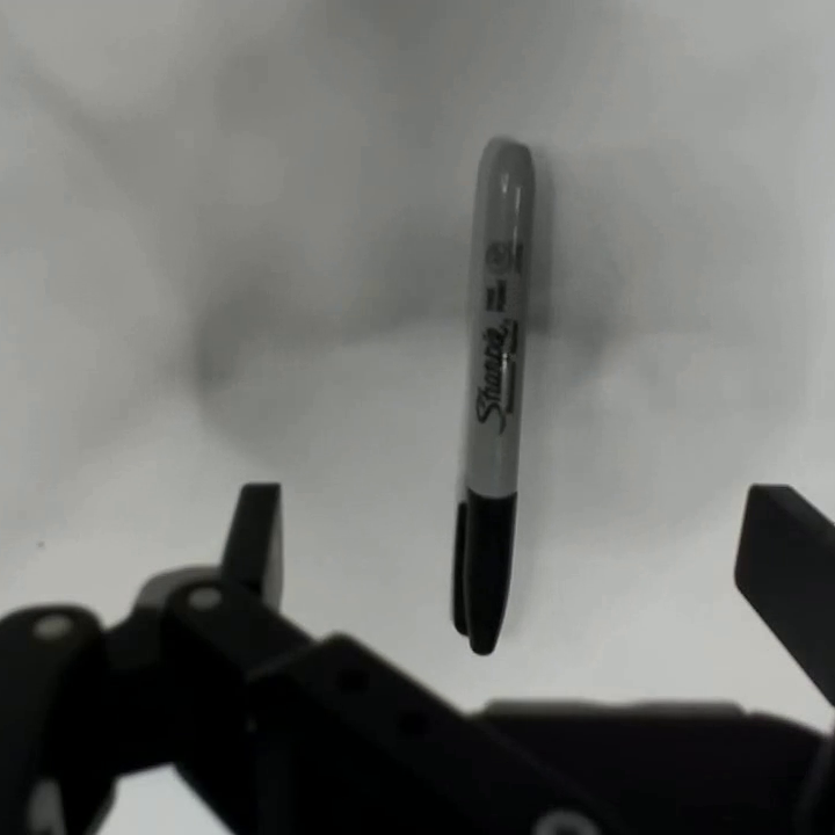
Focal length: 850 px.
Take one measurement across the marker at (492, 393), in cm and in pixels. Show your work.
Physical size ≈ 13.8 cm
Endpoints: (477, 653), (508, 139)
Size in pixels = √((508 - 477)² + (653 - 139)²) = 515 px
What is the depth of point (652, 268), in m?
0.210
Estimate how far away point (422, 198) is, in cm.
20.2
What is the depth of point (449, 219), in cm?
20.4
